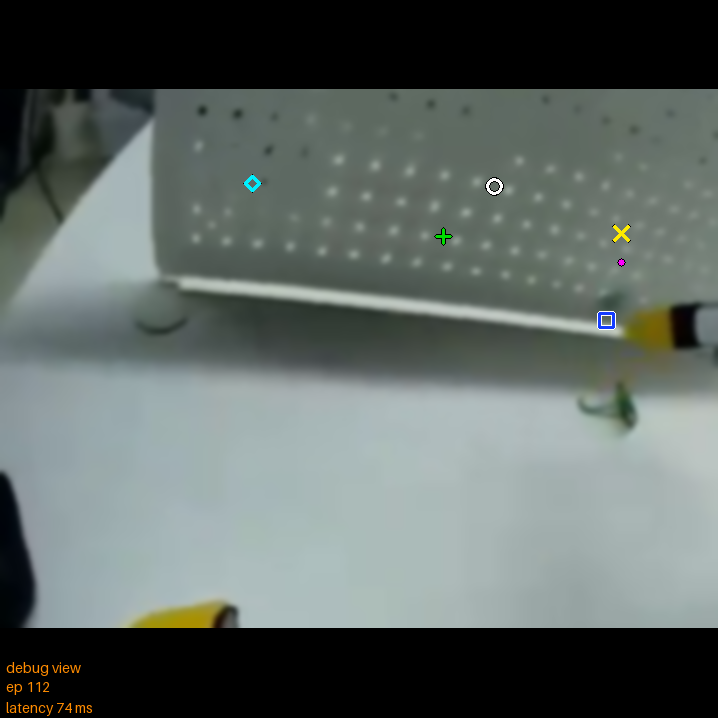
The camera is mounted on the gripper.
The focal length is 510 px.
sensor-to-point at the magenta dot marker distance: 16.1 inches
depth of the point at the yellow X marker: 15.2 inches
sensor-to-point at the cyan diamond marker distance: 14.0 inches
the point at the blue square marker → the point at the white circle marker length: 7.8 inches
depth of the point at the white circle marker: 14.1 inches
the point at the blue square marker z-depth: 18.0 inches
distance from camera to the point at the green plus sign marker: 15.4 inches
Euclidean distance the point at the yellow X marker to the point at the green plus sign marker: 6.1 inches
